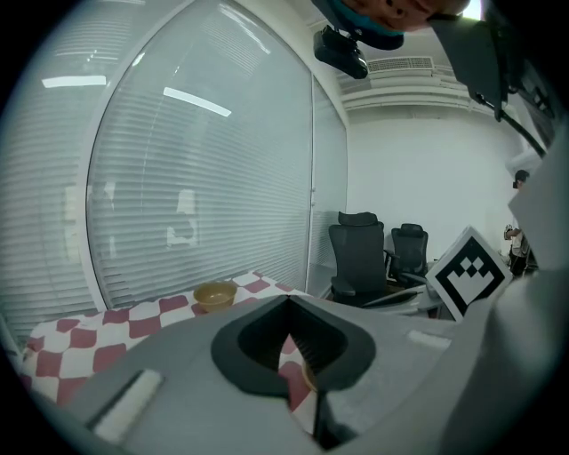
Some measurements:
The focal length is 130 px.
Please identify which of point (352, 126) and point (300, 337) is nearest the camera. point (300, 337)
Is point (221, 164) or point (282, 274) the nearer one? point (221, 164)
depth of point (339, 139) about 1394 mm
